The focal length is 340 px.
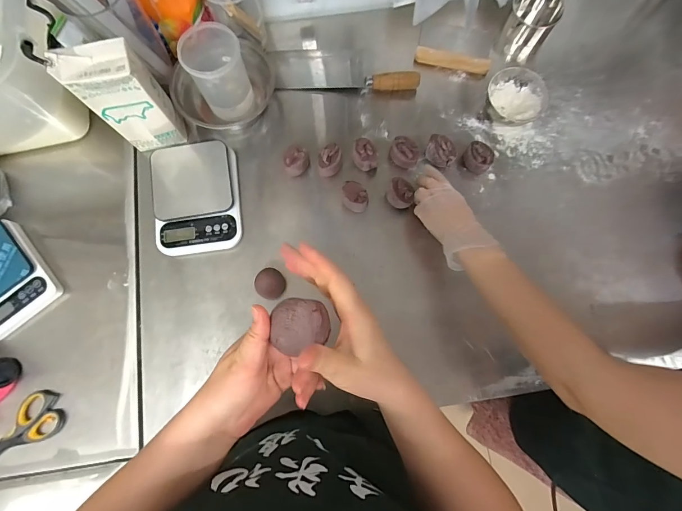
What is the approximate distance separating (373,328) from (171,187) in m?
0.653

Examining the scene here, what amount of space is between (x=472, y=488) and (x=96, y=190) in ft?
2.461

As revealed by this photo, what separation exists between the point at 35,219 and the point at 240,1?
0.580 m

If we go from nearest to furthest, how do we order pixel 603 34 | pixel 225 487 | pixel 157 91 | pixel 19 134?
pixel 225 487
pixel 157 91
pixel 19 134
pixel 603 34

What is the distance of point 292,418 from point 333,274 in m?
0.313

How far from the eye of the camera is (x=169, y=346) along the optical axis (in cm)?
57.7

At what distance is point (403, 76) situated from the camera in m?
0.647

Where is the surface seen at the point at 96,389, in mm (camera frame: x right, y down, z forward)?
(-411, 226, 568)

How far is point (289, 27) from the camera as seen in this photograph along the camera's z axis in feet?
2.432

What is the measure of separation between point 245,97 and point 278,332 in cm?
53.1

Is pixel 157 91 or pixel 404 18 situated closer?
pixel 157 91

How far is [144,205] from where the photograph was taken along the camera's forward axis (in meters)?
0.614

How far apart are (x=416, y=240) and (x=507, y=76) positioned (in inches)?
13.86

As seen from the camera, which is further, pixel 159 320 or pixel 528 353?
pixel 159 320

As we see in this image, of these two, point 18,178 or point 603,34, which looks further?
point 603,34

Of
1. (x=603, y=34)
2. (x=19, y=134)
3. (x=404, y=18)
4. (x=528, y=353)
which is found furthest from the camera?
(x=603, y=34)

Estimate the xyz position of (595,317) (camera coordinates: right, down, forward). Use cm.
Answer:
(44.7, 10.9, 59.3)

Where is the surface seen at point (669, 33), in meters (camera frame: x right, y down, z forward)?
(0.778, -0.525, 0.799)

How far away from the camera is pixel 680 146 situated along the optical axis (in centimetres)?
63.7

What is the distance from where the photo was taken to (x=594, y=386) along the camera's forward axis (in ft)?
1.068

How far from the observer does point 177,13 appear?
23.41 inches

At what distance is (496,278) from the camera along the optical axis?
0.428 meters

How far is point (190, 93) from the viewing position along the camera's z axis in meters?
0.645
